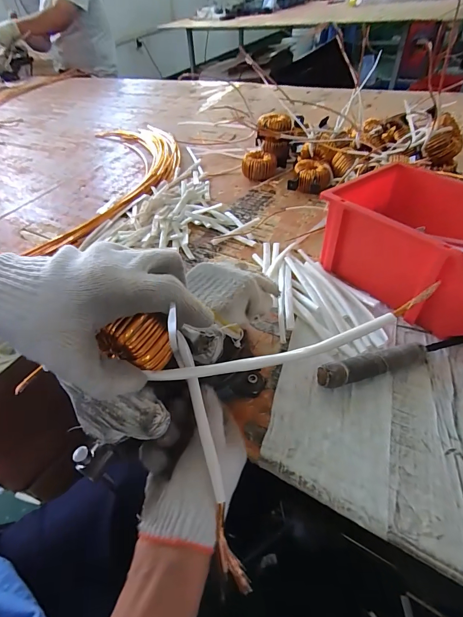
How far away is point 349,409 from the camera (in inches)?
14.53

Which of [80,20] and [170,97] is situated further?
[80,20]

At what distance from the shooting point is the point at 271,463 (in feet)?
1.096

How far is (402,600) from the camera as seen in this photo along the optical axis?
0.854m

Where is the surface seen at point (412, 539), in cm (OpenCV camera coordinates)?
(15.1, 19.5, 28.1)

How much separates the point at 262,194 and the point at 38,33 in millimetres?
2213

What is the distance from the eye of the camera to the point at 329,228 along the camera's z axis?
0.500m

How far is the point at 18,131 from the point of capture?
49.03 inches

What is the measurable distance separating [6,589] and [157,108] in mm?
1418

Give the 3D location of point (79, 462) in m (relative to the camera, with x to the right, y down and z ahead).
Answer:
(-0.126, 0.128, 0.264)

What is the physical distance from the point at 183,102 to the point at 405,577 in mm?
1679

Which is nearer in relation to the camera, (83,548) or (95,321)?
(95,321)

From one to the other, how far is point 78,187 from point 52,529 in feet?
2.474

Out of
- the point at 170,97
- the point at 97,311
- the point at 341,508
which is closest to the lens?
the point at 97,311

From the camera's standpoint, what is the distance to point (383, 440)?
0.343 m

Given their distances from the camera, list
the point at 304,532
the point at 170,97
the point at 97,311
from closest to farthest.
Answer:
the point at 97,311, the point at 304,532, the point at 170,97

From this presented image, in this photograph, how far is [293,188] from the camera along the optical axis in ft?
2.385

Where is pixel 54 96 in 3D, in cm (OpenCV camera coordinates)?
(-84.9, -100.4, 164.1)

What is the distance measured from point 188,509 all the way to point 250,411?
13.7cm

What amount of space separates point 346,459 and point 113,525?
0.942 ft

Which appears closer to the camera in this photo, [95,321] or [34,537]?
[95,321]

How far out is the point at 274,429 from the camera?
359 millimetres

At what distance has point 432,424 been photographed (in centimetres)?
35.5
